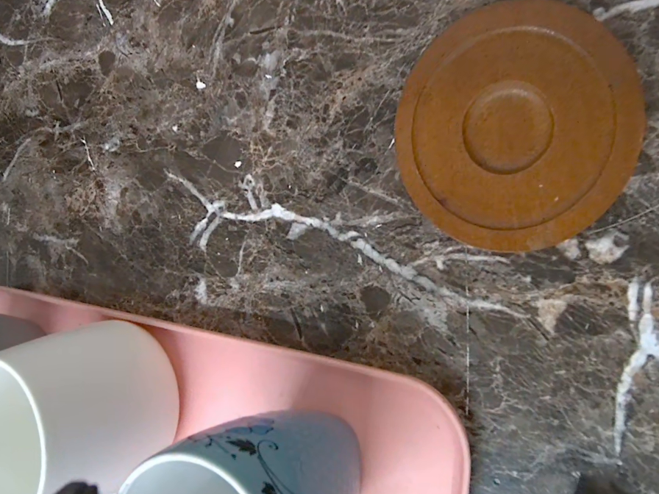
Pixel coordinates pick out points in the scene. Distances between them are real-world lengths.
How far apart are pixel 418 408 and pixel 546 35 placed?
175 millimetres

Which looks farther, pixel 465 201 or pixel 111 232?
pixel 111 232

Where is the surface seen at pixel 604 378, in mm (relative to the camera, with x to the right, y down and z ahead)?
(121, 54, 218)

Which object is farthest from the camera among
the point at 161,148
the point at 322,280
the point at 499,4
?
the point at 161,148

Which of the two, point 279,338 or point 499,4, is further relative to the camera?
point 279,338

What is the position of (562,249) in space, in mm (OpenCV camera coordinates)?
(107, 1, 225)

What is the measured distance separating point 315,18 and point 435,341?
7.02 inches

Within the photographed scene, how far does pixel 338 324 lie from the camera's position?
0.270 m

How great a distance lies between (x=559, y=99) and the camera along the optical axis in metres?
0.217

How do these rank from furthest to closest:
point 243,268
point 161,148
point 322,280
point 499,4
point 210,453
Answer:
point 161,148, point 243,268, point 322,280, point 499,4, point 210,453

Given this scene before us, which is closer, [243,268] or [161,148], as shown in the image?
[243,268]

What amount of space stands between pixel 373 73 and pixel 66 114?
0.237 m

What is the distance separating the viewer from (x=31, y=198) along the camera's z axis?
0.374 meters

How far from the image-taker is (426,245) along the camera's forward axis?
25.0 cm

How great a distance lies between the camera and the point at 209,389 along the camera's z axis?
30.0cm

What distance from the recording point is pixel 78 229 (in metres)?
0.353

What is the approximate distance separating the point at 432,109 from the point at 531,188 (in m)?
0.059

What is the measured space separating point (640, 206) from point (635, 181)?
0.42 inches

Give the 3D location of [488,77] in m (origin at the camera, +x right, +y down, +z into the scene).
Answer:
(0.076, -0.076, 0.230)

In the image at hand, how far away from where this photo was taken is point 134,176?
1.085 feet

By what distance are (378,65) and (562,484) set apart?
20.9 cm

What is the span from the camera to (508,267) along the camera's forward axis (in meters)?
0.234

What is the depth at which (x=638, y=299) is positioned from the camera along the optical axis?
0.697 ft
